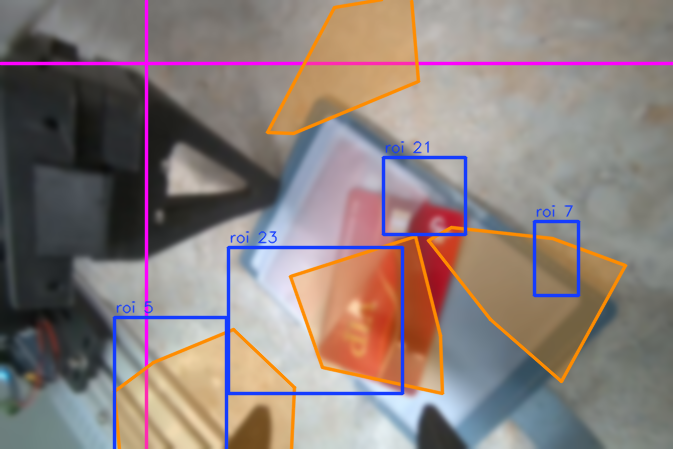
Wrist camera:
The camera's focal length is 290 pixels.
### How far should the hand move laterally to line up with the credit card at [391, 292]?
Right 2.7 cm.

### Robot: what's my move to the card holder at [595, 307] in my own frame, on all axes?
Right 10.2 cm, up 2.1 cm and forward 3.0 cm.

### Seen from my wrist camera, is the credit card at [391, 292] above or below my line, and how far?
Up 1.1 cm.

